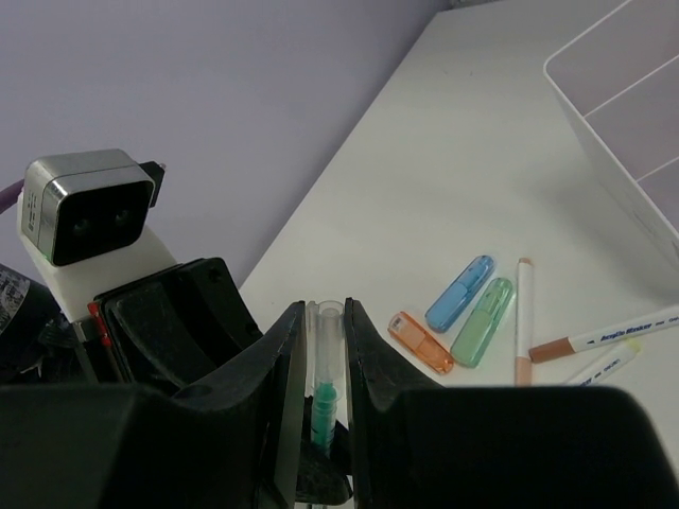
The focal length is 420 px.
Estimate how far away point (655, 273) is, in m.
0.305
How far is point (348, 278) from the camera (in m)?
0.535
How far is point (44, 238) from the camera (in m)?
0.164
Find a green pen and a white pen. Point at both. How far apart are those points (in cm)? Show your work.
Green pen: pixel (470, 345), depth ≈ 36.3 cm
White pen: pixel (663, 318), depth ≈ 28.0 cm
Offset in the image plane ≈ 11.2 cm
Depth offset = 36.3 - 28.0 = 8.3 cm
Distance = sqrt(offset in the image plane^2 + depth offset^2) = sqrt(11.2^2 + 8.3^2) = 13.9 cm
